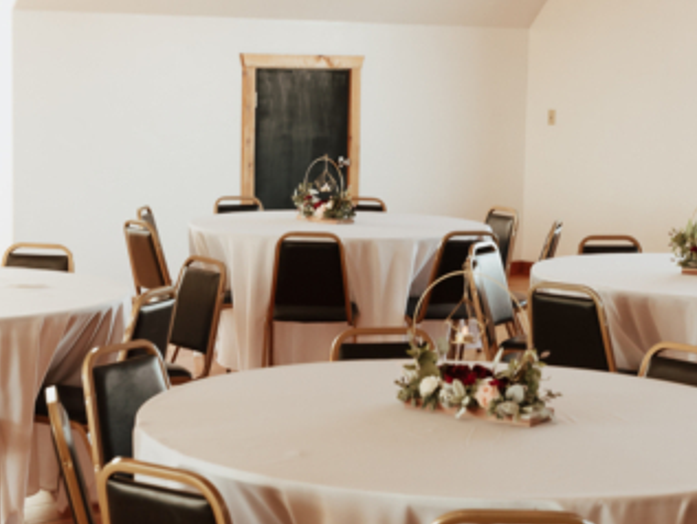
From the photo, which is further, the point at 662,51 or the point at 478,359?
the point at 662,51

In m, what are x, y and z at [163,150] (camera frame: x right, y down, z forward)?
(-1.52, -0.91, 10.40)

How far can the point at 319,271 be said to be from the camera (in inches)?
255

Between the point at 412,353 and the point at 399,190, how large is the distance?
859 cm

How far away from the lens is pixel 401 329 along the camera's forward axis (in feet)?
14.3

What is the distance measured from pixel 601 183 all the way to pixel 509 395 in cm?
904

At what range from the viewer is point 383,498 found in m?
2.59

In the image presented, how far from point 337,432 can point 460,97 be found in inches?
368

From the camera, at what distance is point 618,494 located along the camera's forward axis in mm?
2616

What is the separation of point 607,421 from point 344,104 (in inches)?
334

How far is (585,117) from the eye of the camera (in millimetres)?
12082

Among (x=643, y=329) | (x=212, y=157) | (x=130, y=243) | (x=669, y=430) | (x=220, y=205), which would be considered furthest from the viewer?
(x=212, y=157)

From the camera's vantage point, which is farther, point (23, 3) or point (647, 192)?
point (647, 192)

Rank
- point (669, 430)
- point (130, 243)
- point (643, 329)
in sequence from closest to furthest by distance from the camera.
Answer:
point (669, 430) < point (643, 329) < point (130, 243)

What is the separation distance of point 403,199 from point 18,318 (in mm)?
7714

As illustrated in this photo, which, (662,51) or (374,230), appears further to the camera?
(662,51)

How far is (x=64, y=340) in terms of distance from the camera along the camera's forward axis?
15.6 feet

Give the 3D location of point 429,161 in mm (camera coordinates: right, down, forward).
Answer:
(760, -941, 12044)

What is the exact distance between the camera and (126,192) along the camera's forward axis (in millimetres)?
10239

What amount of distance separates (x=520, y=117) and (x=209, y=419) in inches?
387

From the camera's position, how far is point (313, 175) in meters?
11.5

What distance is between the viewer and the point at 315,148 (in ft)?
37.3

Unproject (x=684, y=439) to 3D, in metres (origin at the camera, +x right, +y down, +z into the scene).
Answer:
(0.80, 0.42, 3.09)
